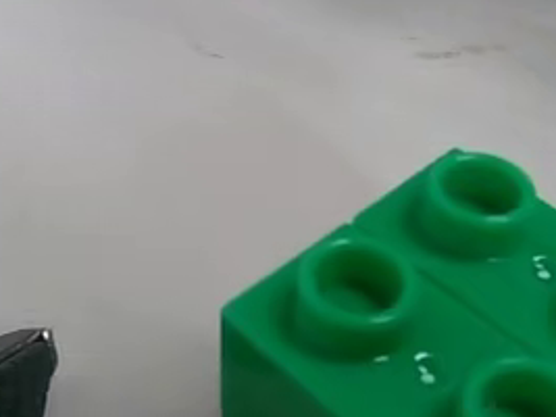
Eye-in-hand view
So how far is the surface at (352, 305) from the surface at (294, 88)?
0.083m
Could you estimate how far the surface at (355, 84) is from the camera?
0.150m
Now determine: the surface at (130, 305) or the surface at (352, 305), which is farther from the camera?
the surface at (130, 305)
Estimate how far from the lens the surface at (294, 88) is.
0.148m
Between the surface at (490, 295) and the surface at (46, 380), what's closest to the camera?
the surface at (490, 295)
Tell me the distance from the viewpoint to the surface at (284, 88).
0.148m
